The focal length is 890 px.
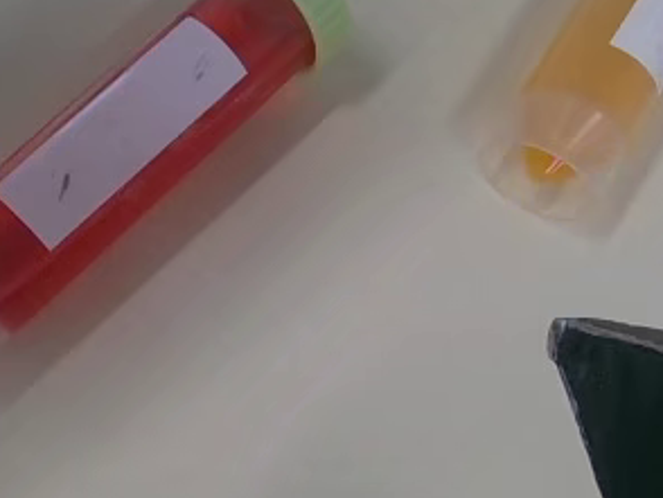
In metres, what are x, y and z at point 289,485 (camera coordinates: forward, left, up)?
(0.190, 0.009, -0.050)

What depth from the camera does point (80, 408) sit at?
0.612ft

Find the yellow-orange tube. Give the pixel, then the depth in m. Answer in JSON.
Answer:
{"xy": [643, 10], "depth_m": 0.232}

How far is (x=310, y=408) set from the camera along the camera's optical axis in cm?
19.8

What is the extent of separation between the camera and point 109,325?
0.194 m

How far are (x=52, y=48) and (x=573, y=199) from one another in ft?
0.443

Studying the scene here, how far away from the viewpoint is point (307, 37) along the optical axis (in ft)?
0.689

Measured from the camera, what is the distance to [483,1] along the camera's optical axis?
0.247m

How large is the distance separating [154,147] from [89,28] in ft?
0.165

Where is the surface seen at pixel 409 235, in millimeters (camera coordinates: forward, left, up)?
(219, -18, 3)

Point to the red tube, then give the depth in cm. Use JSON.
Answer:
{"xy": [113, 145], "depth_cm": 18.2}

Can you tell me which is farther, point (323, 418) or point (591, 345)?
point (323, 418)

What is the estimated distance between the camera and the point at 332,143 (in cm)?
22.2

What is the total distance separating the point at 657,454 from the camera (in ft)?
0.284

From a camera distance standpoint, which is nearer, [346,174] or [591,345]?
[591,345]

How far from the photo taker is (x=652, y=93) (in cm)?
23.1

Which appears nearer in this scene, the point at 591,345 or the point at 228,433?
the point at 591,345

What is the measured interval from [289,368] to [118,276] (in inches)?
1.73

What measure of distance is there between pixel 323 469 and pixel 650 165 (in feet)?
0.387
